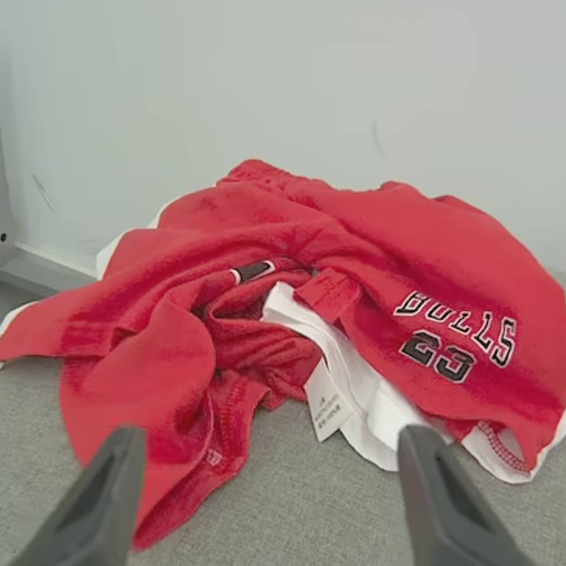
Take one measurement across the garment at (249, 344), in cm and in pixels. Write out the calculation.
Physical size ~ 23.9 cm
Edges: (63, 377), (560, 289)
Size in pixels = sqrt((560 - 63)**2 + (377 - 289)**2) = 505 px
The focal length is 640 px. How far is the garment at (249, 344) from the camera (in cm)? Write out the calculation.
Distance = focal length * physical size / size in pixels = 640 * 23.9 / 505 = 30.3 cm
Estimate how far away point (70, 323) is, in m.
0.309
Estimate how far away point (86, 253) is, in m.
0.887
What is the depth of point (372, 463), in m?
0.283
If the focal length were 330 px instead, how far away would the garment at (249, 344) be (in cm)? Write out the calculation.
Distance = focal length * physical size / size in pixels = 330 * 23.9 / 505 = 15.6 cm
